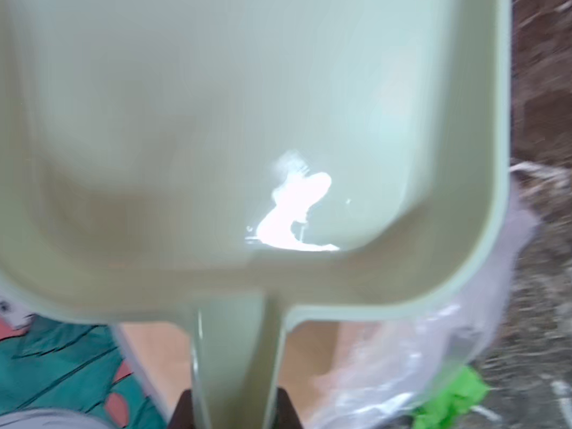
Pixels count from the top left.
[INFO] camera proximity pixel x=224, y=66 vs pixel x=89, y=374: pixel x=224, y=66
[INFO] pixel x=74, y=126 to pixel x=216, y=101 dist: 4 cm
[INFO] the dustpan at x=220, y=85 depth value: 9 cm
